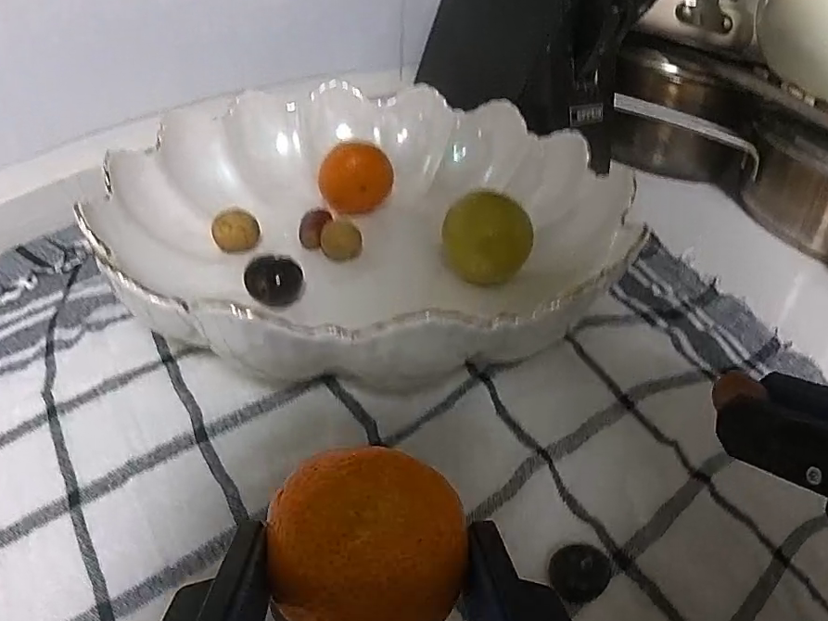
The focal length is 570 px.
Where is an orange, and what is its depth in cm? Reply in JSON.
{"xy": [369, 556], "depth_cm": 10.1}
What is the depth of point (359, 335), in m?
0.182
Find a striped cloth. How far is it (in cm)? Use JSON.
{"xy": [3, 473], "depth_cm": 21.5}
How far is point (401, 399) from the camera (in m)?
0.248
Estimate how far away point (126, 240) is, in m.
0.263
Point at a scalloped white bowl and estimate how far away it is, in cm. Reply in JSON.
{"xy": [369, 297], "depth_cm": 29.0}
